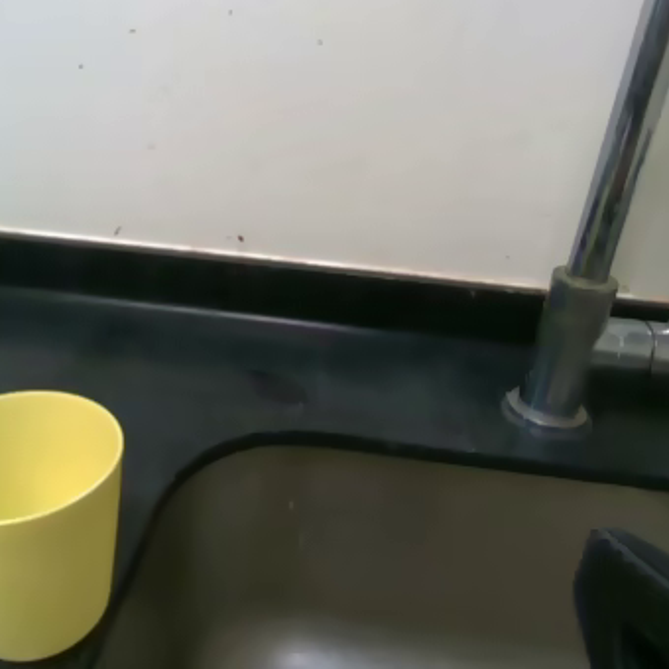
Suppose two grippers wait at opposite side edges of the image. Which one, left or right, has the longer reach to the tall faucet? -> Left.
A person facing the same way as the camera: which side of the tall faucet is the yellow cup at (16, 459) on for them, right or left? -> Left.
On which side should I place a label so it sits over the yellow cup, right or left? -> Left.
